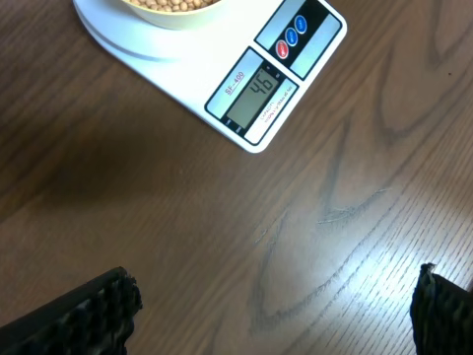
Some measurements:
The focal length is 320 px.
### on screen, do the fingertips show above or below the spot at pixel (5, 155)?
Below.

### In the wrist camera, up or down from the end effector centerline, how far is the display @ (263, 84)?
Up: 0.023 metres.

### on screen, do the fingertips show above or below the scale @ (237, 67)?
Below.

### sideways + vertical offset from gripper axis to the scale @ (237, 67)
Left: 0.034 metres; up: 0.037 metres.

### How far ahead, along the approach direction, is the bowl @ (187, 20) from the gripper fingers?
0.177 metres.

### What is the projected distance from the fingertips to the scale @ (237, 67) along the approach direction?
0.214 metres.

